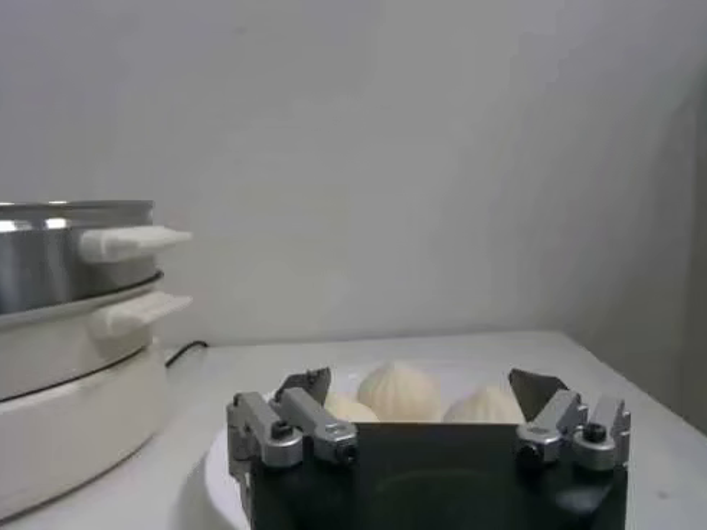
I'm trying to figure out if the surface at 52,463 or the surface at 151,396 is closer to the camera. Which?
Pretty sure it's the surface at 52,463.
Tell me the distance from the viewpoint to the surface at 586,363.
Depth: 22.8 inches.
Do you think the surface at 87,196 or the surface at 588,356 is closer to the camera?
The surface at 588,356, it seems.
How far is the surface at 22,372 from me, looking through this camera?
It's roughly 13.5 inches from the lens.
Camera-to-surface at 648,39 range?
25.1 inches.
